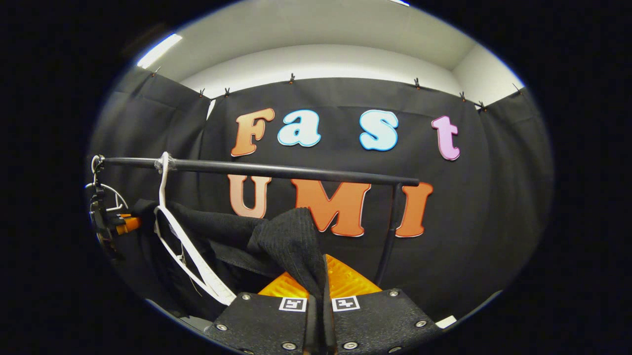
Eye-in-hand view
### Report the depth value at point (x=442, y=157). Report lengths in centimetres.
approximately 63.0 centimetres

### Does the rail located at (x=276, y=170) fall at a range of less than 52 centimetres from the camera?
yes

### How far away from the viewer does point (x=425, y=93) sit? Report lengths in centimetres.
approximately 64.0 centimetres

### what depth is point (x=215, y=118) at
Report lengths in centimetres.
approximately 95.8 centimetres

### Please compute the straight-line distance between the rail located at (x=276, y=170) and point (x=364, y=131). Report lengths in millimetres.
approximately 617 millimetres

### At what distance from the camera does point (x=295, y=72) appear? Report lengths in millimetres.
approximately 871 millimetres

